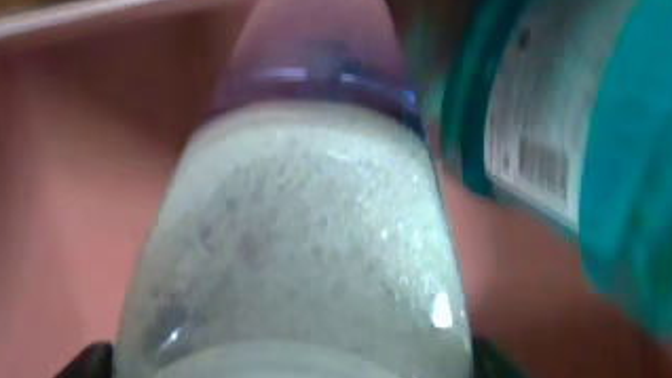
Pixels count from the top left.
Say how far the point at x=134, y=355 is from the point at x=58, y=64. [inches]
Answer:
6.1 inches
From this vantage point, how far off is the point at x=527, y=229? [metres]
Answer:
0.235 metres
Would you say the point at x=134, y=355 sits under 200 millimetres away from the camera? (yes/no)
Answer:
Yes
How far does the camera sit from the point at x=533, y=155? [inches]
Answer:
5.9 inches
